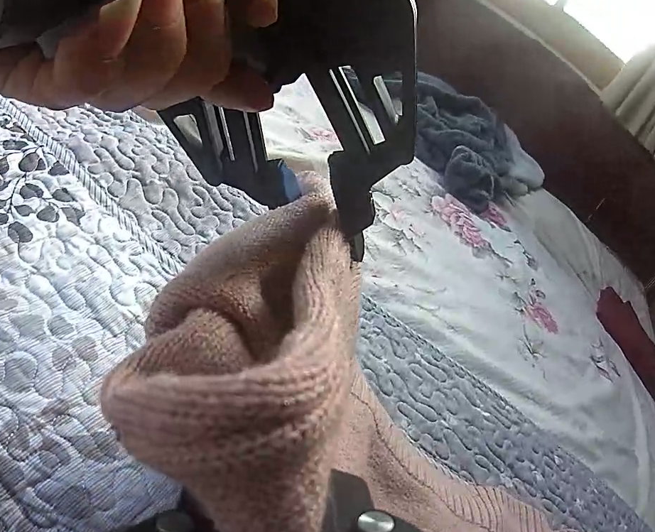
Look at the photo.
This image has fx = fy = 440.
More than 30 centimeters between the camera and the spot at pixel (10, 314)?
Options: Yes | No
No
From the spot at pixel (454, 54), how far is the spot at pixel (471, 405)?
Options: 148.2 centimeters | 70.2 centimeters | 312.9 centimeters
148.2 centimeters
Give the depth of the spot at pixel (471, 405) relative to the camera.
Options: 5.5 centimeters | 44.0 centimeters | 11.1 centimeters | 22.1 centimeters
44.0 centimeters
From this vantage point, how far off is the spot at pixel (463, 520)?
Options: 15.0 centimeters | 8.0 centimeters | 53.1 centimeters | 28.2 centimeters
28.2 centimeters
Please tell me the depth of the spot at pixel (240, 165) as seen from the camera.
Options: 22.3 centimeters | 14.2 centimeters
22.3 centimeters
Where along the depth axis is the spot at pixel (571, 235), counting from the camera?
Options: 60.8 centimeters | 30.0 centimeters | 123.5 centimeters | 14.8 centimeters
123.5 centimeters
